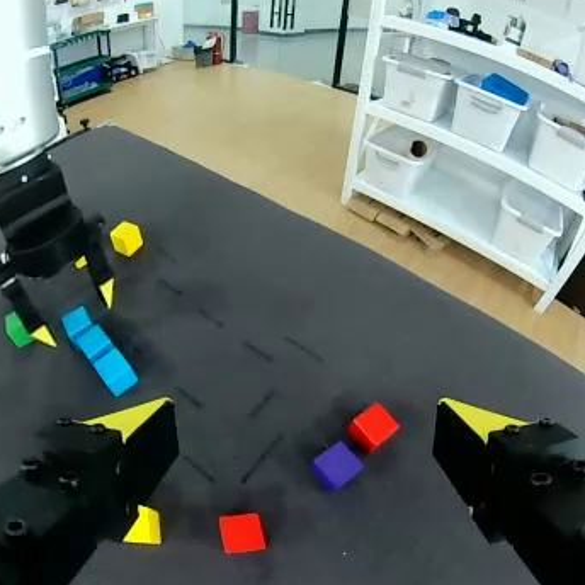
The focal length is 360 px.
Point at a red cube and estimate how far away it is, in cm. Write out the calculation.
Position in the image: (373, 425)
Endpoints: (357, 443), (389, 411)
Size in the image = sqrt((389 - 357)^2 + (443 - 411)^2) = 45 px
Physical size ≈ 3.8 cm
Depth = focal length * physical size / size in the image = 360 * 3.8 / 45 = 30.4 cm
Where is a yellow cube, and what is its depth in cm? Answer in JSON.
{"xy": [124, 235], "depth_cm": 41.9}
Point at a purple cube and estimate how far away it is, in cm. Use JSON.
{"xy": [335, 468], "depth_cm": 25.7}
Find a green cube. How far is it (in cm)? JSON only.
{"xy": [14, 329], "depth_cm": 29.5}
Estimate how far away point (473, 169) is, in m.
1.707
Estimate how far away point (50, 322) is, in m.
0.344
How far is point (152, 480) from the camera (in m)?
0.079
